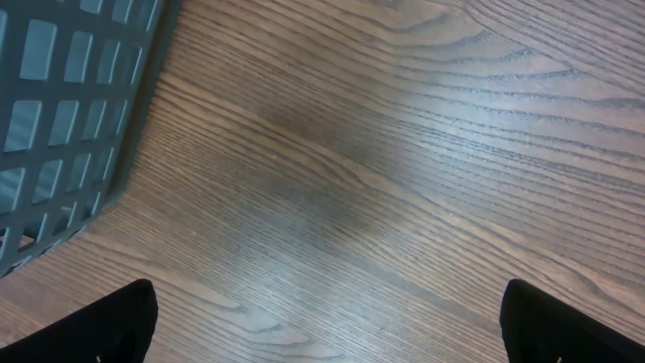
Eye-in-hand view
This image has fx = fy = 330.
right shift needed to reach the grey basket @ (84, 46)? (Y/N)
N.
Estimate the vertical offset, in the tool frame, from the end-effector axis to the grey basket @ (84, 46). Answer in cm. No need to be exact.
Go 6cm up.
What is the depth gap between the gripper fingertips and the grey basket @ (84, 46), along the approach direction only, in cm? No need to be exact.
11cm more.
